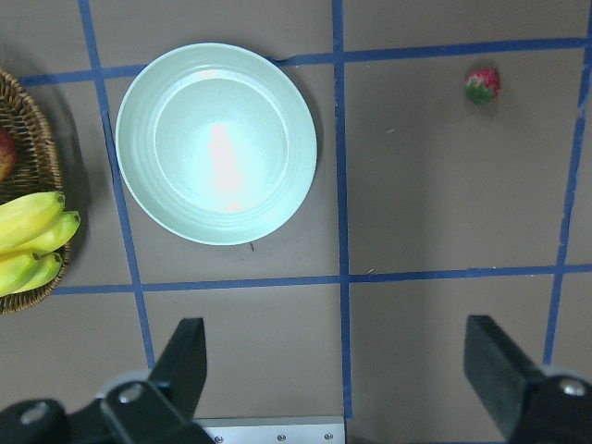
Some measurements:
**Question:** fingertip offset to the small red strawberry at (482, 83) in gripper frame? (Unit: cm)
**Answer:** right 14.5; up 11.2; forward 26.6

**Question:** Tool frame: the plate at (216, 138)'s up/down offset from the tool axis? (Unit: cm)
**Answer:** up 6.2

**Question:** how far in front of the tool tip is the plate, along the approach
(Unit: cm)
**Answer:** 29.5

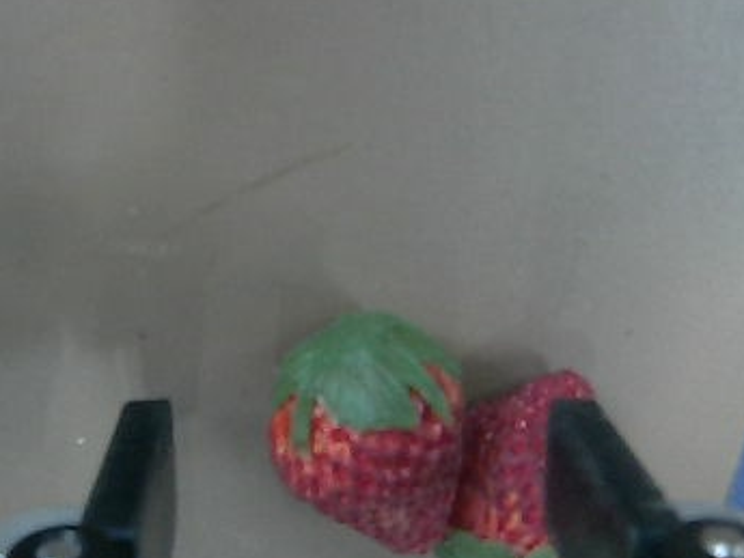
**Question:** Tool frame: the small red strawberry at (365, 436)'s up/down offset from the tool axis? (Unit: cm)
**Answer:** up 0.8

